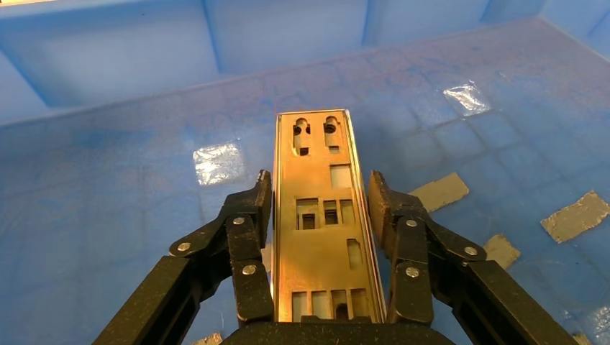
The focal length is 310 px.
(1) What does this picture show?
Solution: It shows a black robot gripper holding a gold-coloured metal piece with cutouts above a blue surface with patches of tape on it.
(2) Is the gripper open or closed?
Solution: It is partly open, with its fingers closed around the metal piece between them.
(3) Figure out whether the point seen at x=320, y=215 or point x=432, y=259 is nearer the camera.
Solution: Point x=432, y=259
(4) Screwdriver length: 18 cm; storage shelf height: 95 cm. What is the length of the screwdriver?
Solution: The screwdriver is 18 cm long.
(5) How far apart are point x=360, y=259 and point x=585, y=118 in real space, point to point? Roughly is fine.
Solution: 22 cm
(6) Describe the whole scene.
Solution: A black two-fingered gripper holds a long, shiny, gold-coloured metal piece with rectangular cutouts and two rounded holes near its far end. Below it is a blue surface with pieces of grey and shiny silver tape stuck to it. A raised blue wall runs along the back.
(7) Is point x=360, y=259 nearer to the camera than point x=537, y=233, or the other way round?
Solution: Point x=360, y=259
